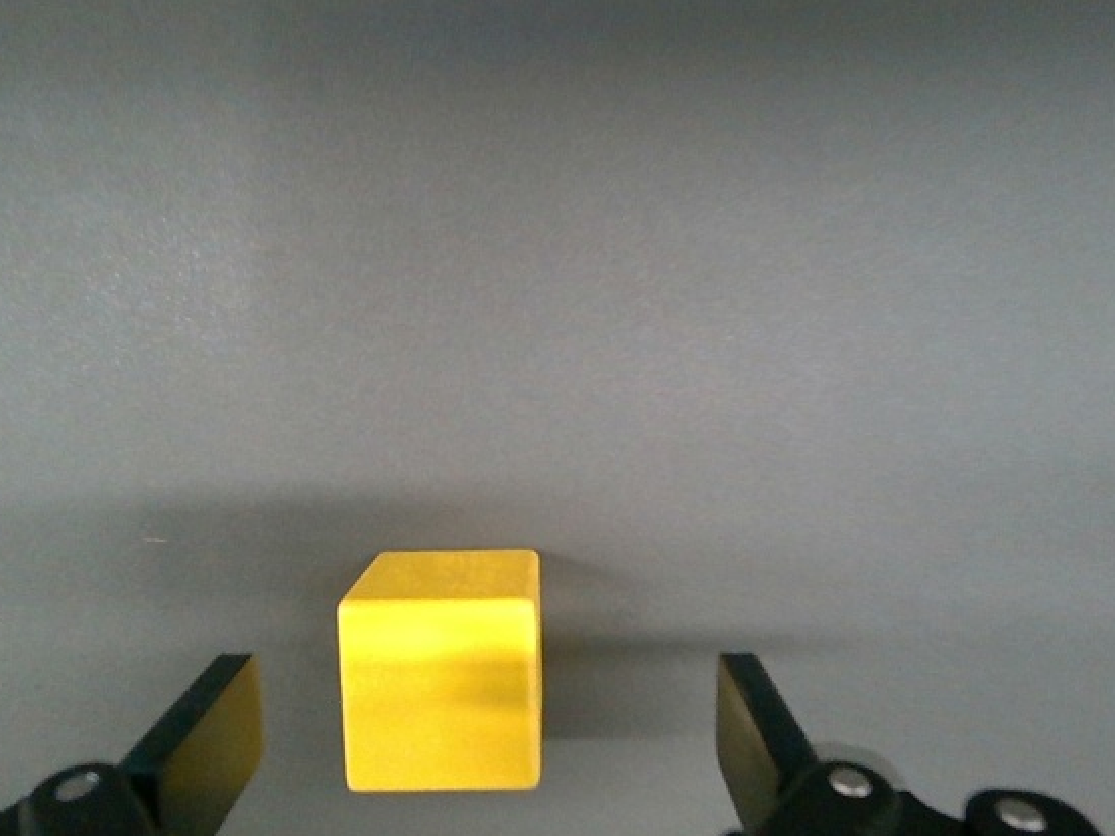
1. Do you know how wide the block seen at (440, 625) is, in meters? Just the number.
0.049
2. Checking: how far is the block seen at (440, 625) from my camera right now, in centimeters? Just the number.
19.1
